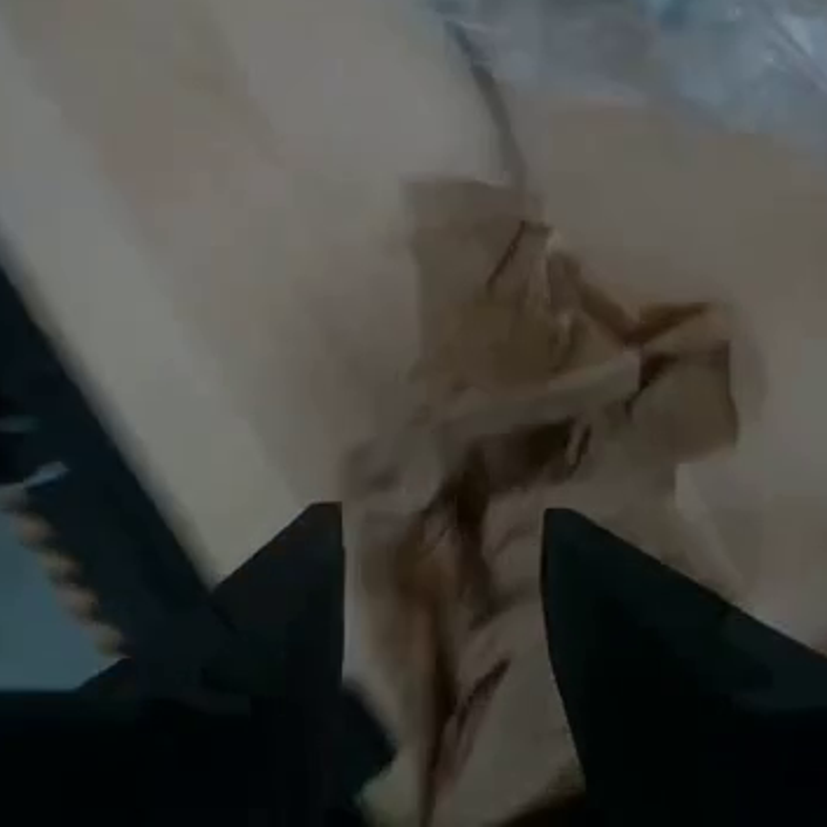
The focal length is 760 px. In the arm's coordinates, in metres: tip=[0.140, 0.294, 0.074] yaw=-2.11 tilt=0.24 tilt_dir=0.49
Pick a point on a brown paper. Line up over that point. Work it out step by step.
Brown paper: at (549, 432)
Going straight down, the gripper lands at: (472, 416)
Offset right in the image ≈ 0.018 m
Offset up in the image ≈ -0.003 m
Image right, in the arm's axes = (cos(yaw), sin(yaw)) = (cos(-2.11), sin(-2.11)) = (-0.513, -0.858)
Image up, in the arm's axes = (-sin(yaw), cos(yaw)) = (0.858, -0.513)
Move = offset right · image right + offset up · image up = 0.018 · (-0.513, -0.858) + (-0.003) · (0.858, -0.513) = (-0.012, -0.014) m
New position = tip + move = (0.140, 0.294) + (-0.012, -0.014) = (0.128, 0.280) m
Distance to move = √((-0.012)² + (-0.014)²) = 0.018 m
Lined up before the move (within 0.02 m)? 0.018 < 0.02, so yes
